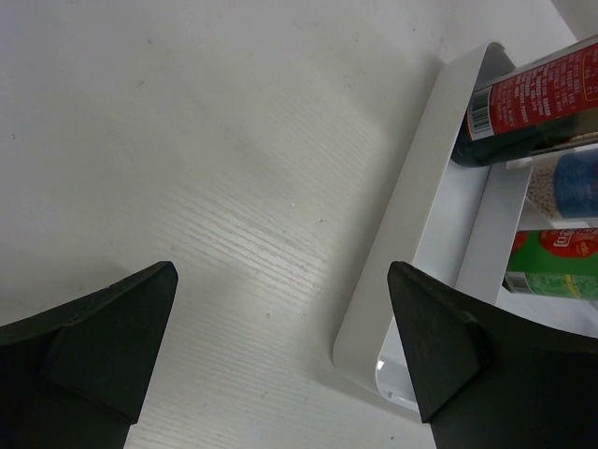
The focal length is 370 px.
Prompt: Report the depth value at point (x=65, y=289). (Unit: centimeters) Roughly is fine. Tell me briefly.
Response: In camera coordinates, point (x=65, y=289) has a depth of 17 centimeters.

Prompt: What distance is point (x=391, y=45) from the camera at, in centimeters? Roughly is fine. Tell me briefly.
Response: The distance between the lens and point (x=391, y=45) is 28 centimeters.

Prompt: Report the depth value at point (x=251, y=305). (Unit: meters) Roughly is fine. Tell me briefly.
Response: From where the picture was taken, point (x=251, y=305) is about 0.21 meters away.

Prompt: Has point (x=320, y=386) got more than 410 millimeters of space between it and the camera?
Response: no

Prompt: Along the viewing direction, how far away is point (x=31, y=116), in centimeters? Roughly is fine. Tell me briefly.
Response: The camera sees point (x=31, y=116) at a depth of 16 centimeters.

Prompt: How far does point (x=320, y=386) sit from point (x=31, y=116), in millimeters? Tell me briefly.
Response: A string stretched from point (x=31, y=116) to point (x=320, y=386) would measure 214 millimeters.

